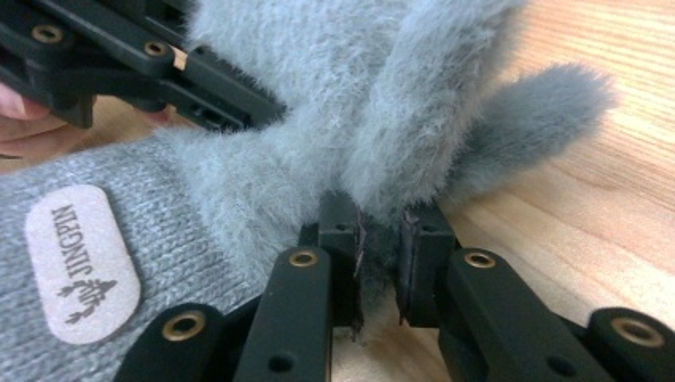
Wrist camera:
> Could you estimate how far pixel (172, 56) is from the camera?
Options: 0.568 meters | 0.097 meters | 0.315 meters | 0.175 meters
0.097 meters
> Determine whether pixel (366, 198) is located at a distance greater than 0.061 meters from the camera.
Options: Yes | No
Yes
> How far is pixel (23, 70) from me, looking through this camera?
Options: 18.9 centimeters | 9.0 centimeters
9.0 centimeters
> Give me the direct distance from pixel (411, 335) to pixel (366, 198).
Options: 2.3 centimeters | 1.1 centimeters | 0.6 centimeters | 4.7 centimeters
4.7 centimeters
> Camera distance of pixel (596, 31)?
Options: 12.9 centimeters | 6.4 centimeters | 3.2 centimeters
12.9 centimeters
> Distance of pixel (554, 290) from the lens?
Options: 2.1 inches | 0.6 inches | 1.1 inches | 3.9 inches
3.9 inches
